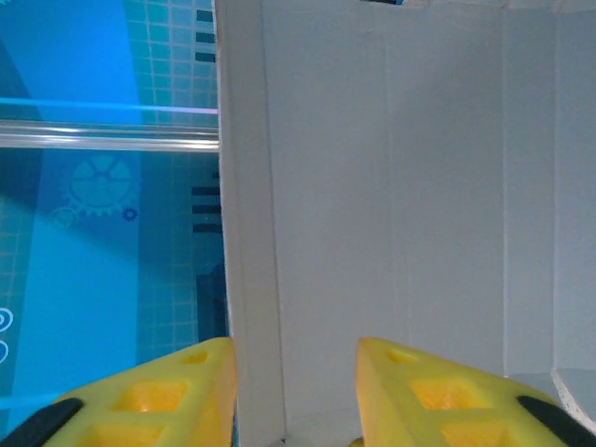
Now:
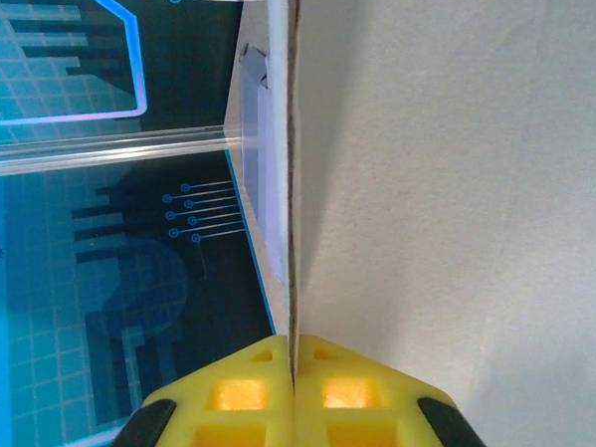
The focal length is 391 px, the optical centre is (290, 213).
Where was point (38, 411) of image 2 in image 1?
[156, 346]
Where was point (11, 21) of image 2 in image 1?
[197, 34]
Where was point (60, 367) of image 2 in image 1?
[174, 315]
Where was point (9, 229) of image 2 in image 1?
[143, 195]
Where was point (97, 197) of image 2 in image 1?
[212, 179]
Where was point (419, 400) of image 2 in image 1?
on the gripper
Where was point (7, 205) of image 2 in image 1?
[142, 175]
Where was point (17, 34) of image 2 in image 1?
[197, 43]
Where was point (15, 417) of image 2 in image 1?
[139, 347]
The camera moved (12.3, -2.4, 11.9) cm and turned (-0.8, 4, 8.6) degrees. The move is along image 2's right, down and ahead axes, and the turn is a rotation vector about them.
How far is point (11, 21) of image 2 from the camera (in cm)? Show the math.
Match in image 1: (197, 34)
Lens distortion: small
Without the rotation = (197, 34) rotated by (0.8, -4, -8.6) degrees = (140, 42)
Parallax in x = 140 - 11 = 129 px
Pixels from centre = 140 - 290 = -150 px
Depth = (focal length · move right - pixels from centre · move ahead) / parallax = (391 · 12.3 - (-150) · 11.9) / 129 = (4809.3 - (-1785)) / 129 = 6594.3 / 129 = 51.1 cm
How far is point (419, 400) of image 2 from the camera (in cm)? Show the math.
Match in image 1: it moves with the camera, so can't triangulate
Depth by eye ≈ 6.2 cm
